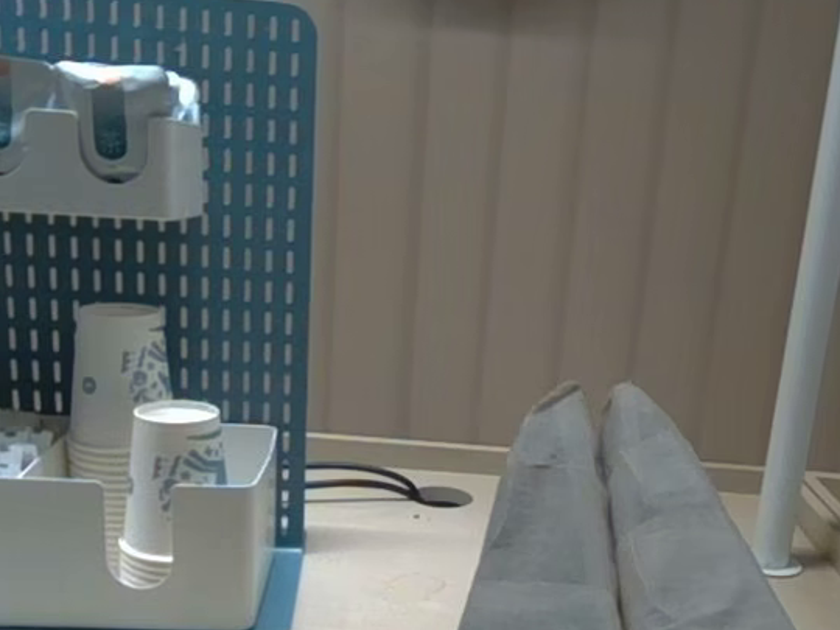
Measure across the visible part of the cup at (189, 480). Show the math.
Real size ~ 5.3 cm
Endpoints: (131, 475), (221, 483)
Size in pixels = sqrt((221 - 131)**2 + (483 - 475)**2) = 90 px
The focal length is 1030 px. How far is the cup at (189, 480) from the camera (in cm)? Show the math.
Distance = focal length * real size / size in pixels = 1030 * 5.3 / 90 = 60.7 cm
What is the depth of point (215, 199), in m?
0.703
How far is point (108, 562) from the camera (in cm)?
62.3
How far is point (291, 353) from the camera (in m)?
0.743
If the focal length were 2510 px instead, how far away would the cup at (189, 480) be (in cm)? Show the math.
Distance = focal length * real size / size in pixels = 2510 * 5.3 / 90 = 147.8 cm
